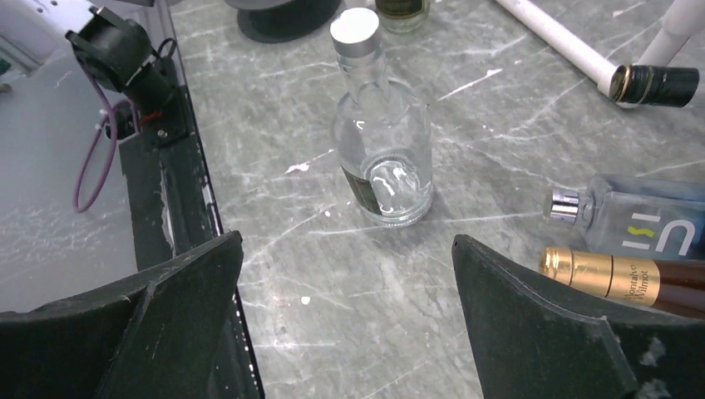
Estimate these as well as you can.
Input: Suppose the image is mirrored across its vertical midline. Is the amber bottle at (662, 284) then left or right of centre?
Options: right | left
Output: left
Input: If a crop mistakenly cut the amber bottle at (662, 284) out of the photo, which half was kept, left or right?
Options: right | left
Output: left
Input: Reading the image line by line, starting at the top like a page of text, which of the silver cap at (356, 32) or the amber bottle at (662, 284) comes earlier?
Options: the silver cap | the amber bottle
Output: the silver cap
